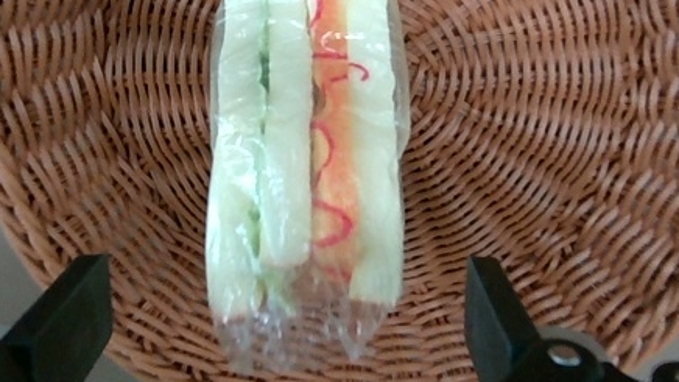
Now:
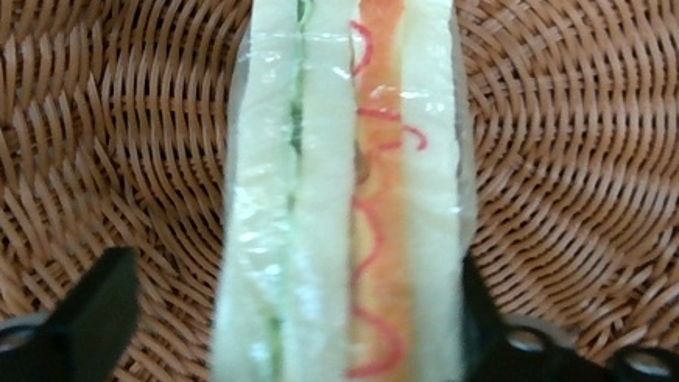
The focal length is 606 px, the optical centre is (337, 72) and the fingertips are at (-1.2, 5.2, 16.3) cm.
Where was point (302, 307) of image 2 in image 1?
[273, 196]
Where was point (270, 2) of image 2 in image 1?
out of view
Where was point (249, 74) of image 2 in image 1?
[225, 32]
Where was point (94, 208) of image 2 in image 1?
[104, 171]
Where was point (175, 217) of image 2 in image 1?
[174, 178]
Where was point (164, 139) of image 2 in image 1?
[161, 109]
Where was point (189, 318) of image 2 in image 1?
[192, 266]
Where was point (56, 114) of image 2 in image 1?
[68, 90]
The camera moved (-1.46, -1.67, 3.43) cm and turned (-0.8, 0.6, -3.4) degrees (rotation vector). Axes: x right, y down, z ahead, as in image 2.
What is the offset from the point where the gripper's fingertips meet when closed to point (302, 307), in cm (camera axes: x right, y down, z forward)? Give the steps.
Match in image 1: (273, 196)
Lens distortion: small
With the camera's turn undone = (273, 196) rotated by (0.8, -0.6, 3.4) degrees = (260, 183)
Parallax in y = 183 - 307 = -124 px
Pixels from centre = 183 - 72 = 111 px
Depth = (focal length * move down - pixels from centre * move ahead) / parallax = (606 * (-1.67) - 111 * 3.43) / (-124) = (-1012.02 - 380.73) / (-124) = -1392.75 / (-124) = 11.2 cm
Right of the camera = (x - centre x) * depth / focal length = (302 - 337) * 11.2 / 606 = -0.6 cm
Down from the camera = (y - centre y) * depth / focal length = (307 - 72) * 11.2 / 606 = 4.3 cm
Offset = (right, down, depth) - fingertips = (-0.6, 4.3, 11.2) - (-1.2, 5.2, 16.3) = (0.6, -0.9, -5.1) cm
Between the fingers? maybe
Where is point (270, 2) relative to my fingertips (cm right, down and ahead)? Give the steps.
Match in image 1: out of view, so can't triangulate
Depth by eye: about 15.5 cm
Right of the camera = (x - centre x) * depth / focal length = (270 - 337) * 15.5 / 606 = -1.7 cm
Down from the camera = (y - centre y) * depth / focal length = (2 - 72) * 15.5 / 606 = -1.8 cm
Offset = (right, down, depth) - fingertips = (-1.7, -1.8, 15.5) - (-1.2, 5.2, 16.3) = (-0.5, -7.0, -0.8) cm
Between the fingers? no
